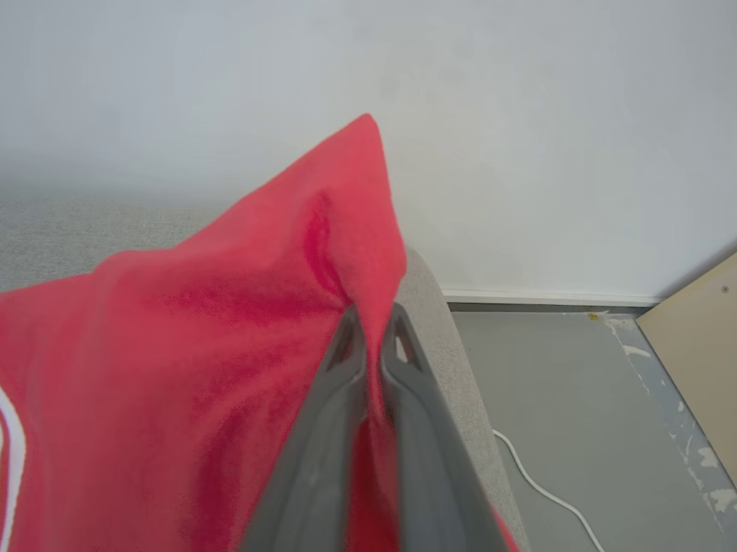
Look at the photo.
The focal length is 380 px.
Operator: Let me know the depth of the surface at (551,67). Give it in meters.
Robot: 0.404m
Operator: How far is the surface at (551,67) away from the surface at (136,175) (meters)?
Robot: 0.457m
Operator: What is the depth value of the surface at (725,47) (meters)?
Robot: 0.411m
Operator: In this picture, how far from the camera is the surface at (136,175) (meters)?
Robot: 0.421m
